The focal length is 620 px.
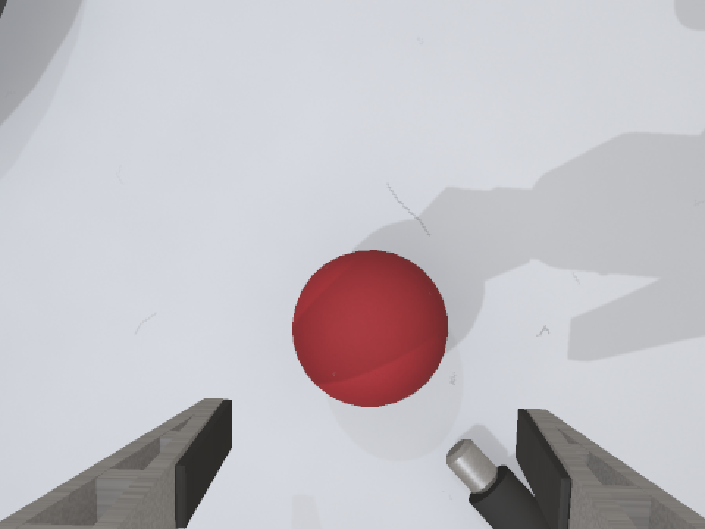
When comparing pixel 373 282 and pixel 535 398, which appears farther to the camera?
pixel 535 398

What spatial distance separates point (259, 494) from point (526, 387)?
0.305ft

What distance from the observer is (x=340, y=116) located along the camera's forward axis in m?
0.189

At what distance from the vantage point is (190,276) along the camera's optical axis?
0.202 m

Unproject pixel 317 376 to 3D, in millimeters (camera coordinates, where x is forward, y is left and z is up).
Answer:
(158, 9, -29)

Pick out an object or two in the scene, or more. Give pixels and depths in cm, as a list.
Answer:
- plug (495, 490): 17.3 cm
- ball (370, 328): 14.9 cm

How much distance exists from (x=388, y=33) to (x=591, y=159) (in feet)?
0.232

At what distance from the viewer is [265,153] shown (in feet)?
0.638

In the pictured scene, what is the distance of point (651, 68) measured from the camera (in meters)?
0.172

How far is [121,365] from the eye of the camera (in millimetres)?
208

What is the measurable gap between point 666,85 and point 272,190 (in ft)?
0.392

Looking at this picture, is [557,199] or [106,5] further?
[106,5]

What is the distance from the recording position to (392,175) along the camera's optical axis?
0.615 ft

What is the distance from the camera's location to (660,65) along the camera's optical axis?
172mm

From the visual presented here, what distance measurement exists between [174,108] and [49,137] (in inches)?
1.78

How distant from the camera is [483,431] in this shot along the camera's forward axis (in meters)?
0.187

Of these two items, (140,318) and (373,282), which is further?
(140,318)

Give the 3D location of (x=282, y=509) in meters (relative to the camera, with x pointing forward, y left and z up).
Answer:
(0.201, 0.023, -0.080)
